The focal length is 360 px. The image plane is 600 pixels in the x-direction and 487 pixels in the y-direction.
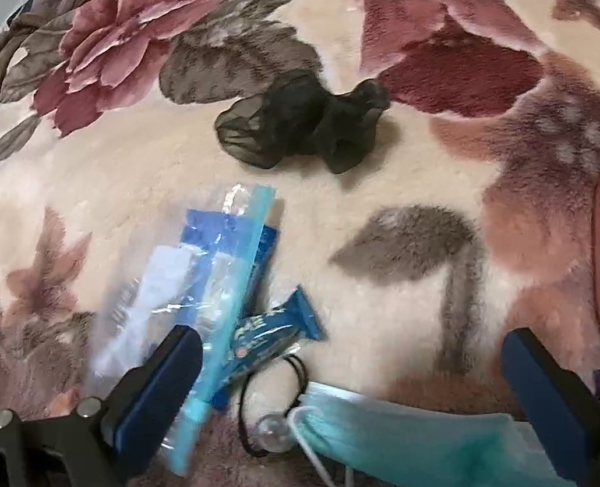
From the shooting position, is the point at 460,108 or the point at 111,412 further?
the point at 460,108

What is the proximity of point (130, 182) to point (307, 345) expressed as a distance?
0.215 meters

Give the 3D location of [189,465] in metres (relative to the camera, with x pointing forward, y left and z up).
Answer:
(0.189, 0.075, -0.140)

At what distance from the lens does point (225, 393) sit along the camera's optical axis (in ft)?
0.665

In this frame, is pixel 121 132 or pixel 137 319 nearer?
pixel 137 319

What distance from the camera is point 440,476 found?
0.121 meters

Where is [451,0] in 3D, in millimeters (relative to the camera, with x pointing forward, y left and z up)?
(273, -142, 244)

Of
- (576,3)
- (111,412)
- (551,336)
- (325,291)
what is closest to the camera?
(111,412)

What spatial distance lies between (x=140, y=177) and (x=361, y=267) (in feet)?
0.689

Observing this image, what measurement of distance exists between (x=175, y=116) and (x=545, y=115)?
0.326 meters

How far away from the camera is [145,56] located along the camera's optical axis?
0.452 m

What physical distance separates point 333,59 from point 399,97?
85 millimetres

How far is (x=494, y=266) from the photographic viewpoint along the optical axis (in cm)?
16.6

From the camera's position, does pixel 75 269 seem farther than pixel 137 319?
Yes

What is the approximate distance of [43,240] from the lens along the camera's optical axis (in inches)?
12.96

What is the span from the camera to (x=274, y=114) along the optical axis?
0.195 meters

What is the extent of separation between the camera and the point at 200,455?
19.0 centimetres

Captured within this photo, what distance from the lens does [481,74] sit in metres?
0.225

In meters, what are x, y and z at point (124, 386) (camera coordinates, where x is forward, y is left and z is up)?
(0.082, 0.047, -0.037)

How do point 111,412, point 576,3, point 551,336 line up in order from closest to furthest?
point 111,412
point 551,336
point 576,3

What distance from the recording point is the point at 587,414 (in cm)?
5.5

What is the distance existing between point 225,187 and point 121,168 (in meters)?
0.131

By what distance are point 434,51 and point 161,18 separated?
483 millimetres
